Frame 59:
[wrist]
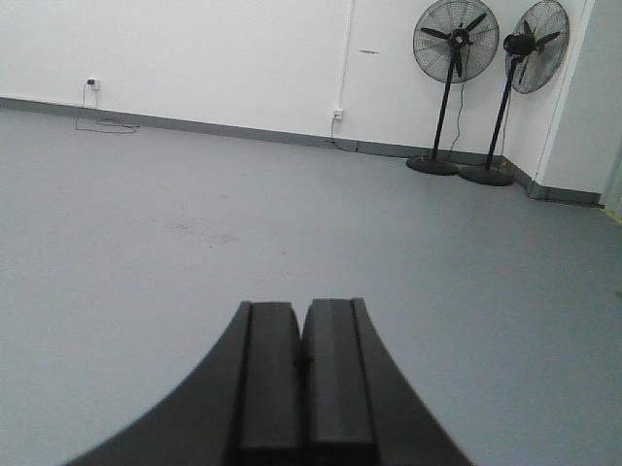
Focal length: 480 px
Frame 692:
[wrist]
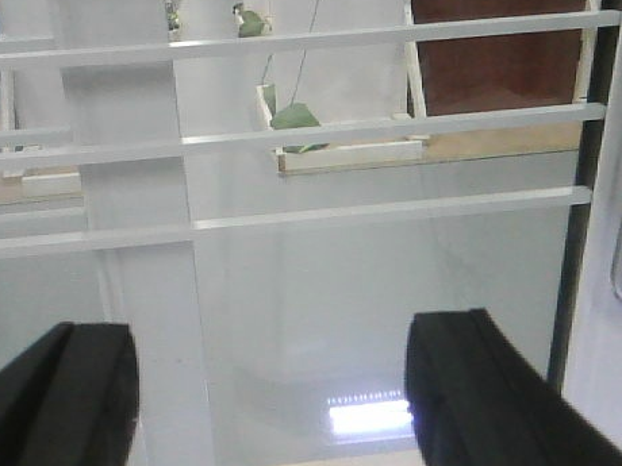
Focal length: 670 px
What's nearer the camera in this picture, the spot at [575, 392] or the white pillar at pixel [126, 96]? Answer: the white pillar at pixel [126, 96]
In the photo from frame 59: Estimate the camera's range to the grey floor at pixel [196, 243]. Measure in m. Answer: 2.13 metres
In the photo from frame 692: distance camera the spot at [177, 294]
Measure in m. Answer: 0.50 metres
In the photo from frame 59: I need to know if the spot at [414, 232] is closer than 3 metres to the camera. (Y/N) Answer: Y
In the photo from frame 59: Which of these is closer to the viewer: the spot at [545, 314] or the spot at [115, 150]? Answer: the spot at [545, 314]
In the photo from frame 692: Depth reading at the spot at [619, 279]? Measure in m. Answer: 0.54 metres
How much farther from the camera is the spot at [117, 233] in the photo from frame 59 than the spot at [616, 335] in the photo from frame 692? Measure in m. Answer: 1.57 metres
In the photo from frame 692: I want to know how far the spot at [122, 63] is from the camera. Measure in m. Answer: 0.46 metres
